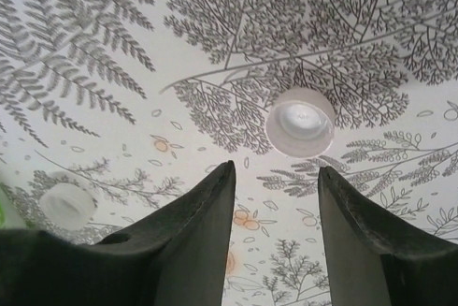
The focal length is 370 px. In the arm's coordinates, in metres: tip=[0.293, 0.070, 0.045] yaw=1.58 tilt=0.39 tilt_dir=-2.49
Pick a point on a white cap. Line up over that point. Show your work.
White cap: at (301, 122)
Going straight down, the gripper lands at: (292, 128)
Gap right in the picture ≈ 0.004 m
Gap up in the picture ≈ 0.003 m
Picture right, in the arm's axes = (cos(yaw), sin(yaw)) = (cos(1.58), sin(1.58)) = (-0.009, 1.000)
Picture up, in the arm's axes = (-sin(yaw), cos(yaw)) = (-1.000, -0.009)
Move = gap right × picture right + gap up × picture up = 0.004 × (-0.009, 1.000) + 0.003 × (-1.000, -0.009) = (-0.003, 0.004) m
Target = tip + move = (0.293, 0.070) + (-0.003, 0.004) = (0.290, 0.074) m
Distance to move = √((-0.003)² + 0.004²) = 0.005 m
Lined up to begin with (within 0.02 m)? 0.005 < 0.02, so yes
